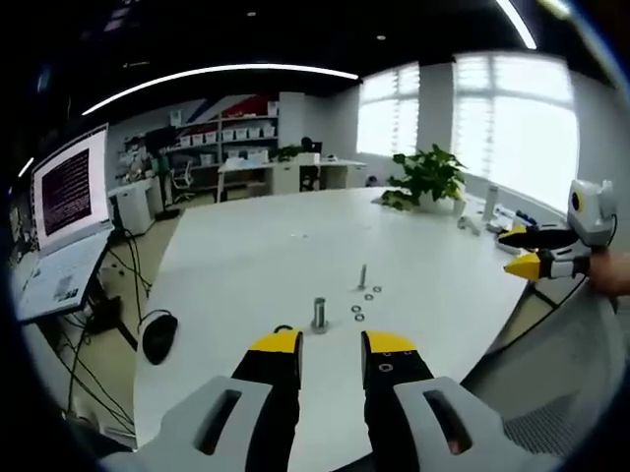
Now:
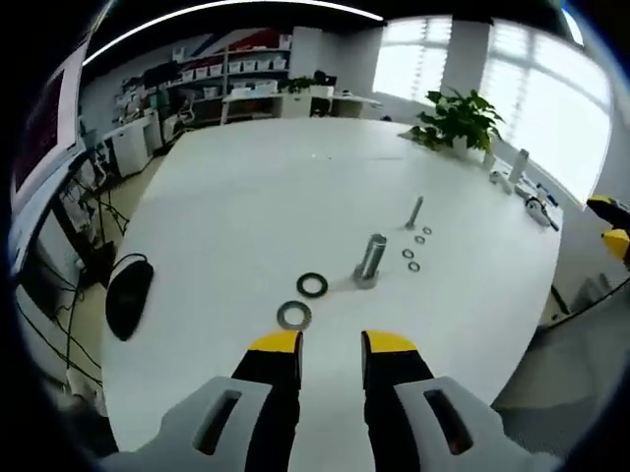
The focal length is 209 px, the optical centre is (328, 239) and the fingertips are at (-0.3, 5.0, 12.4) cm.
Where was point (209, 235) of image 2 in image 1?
[218, 299]
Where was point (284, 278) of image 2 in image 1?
[269, 326]
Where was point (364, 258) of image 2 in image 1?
[315, 314]
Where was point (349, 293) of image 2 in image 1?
[309, 337]
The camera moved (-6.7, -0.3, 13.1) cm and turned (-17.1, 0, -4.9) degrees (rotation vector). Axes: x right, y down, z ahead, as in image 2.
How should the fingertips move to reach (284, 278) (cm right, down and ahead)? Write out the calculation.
In image 1: (269, 326)
Lens distortion: too large to triangulate
Depth by eye ≈ 23.8 cm
Right of the camera ≈ -5.2 cm
Down from the camera ≈ 4.6 cm
From the fingertips = (right, down, depth) - fingertips = (-5.2, 4.6, 23.8) - (-0.3, 5.0, 12.4) = (-4.9, -0.4, 11.4) cm
Would the fingertips close on that exact spot? no
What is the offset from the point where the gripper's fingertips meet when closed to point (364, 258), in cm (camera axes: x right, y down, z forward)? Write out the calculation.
In image 1: (315, 314)
Lens distortion: small
Without the rotation = (315, 314) rotated by (17.1, 0, 4.9) degrees = (312, 247)
Disparity in x = 312 - 364 = -52 px
Pixels from centre = 312 - 328 = -16 px
Depth = (focal length × move right - pixels from centre × move ahead) / disparity = (209 × (-6.7) - (-16) × 13.1) / (-52) = (-1400.3 - (-209.6)) / (-52) = -1190.7 / (-52) = 22.9 cm
Right of the camera = (x - centre x) × depth / focal length = (364 - 328) × 22.9 / 209 = 3.9 cm
Down from the camera = (y - centre y) × depth / focal length = (258 - 239) × 22.9 / 209 = 2.1 cm
From the fingertips = (right, down, depth) - fingertips = (3.9, 2.1, 22.9) - (-0.3, 5.0, 12.4) = (4.2, -2.9, 10.5) cm
Would the fingertips close on that exact spot? no
